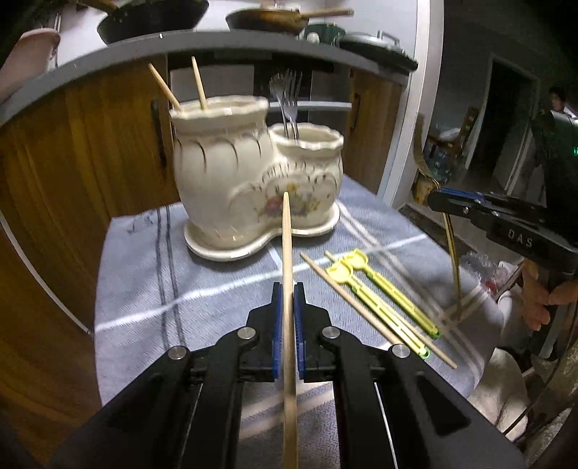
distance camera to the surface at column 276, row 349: 2.9 inches
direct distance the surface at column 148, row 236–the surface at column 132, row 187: 9.1 inches
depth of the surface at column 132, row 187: 15.3 inches
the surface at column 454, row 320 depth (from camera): 7.0 inches
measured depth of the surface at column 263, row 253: 9.7 inches
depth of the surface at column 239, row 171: 6.3 inches
